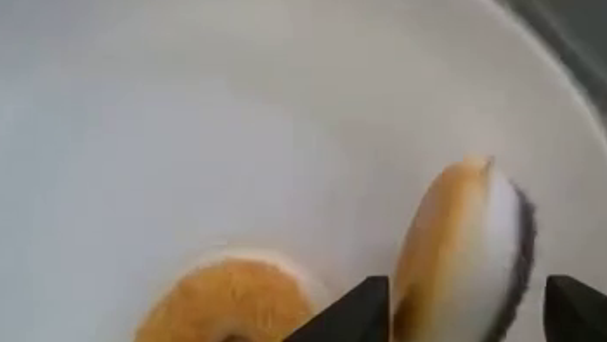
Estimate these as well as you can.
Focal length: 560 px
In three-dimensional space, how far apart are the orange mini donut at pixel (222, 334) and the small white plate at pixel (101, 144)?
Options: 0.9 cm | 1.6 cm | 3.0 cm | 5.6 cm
5.6 cm
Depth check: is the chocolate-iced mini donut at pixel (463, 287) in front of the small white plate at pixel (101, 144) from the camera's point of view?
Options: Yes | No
Yes
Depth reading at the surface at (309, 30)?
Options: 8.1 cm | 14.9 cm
14.9 cm
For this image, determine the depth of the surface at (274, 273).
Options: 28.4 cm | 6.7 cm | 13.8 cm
13.8 cm
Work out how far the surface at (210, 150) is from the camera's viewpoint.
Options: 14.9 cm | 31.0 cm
14.9 cm
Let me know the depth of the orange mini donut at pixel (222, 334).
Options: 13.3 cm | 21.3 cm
13.3 cm
